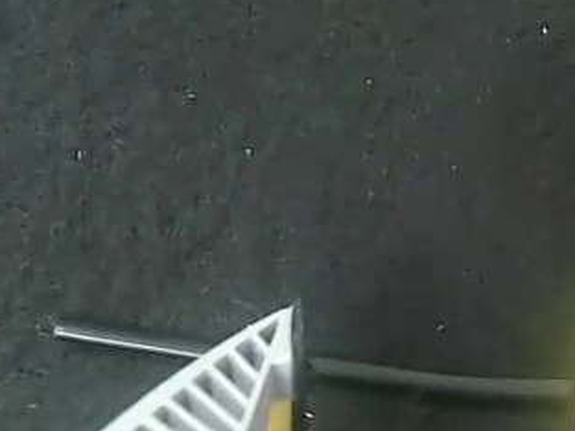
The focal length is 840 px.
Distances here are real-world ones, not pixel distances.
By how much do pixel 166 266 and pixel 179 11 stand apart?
0.209ft

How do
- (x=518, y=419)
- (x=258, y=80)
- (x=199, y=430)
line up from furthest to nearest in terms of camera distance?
(x=258, y=80)
(x=518, y=419)
(x=199, y=430)

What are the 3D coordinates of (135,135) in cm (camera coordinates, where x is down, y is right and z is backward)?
(-1.8, -3.4, -19.5)

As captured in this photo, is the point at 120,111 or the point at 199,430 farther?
the point at 120,111

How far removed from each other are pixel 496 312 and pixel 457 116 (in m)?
0.05

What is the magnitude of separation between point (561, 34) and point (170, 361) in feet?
0.41

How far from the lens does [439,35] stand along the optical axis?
0.21 metres

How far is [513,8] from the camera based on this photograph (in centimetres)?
20.9

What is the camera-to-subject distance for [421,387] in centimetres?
17.7

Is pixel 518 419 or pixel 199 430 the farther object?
pixel 518 419

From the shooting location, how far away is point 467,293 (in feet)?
0.60

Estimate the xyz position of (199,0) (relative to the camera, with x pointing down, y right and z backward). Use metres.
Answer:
(-0.052, -0.021, -0.207)

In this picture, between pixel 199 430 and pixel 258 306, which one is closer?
pixel 199 430

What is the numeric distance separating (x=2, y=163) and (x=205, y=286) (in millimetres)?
52

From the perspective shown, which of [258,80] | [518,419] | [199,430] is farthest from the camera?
[258,80]

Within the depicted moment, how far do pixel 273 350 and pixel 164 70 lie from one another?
0.10 m

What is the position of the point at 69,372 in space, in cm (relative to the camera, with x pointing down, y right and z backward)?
(3.2, -4.4, -17.7)

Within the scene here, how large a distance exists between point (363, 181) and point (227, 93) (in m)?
0.04

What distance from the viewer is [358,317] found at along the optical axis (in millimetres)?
182

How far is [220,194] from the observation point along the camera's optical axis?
19.1 cm

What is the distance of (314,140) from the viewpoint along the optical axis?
195 millimetres

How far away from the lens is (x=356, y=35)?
0.673 ft

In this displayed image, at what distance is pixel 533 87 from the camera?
7.94 inches
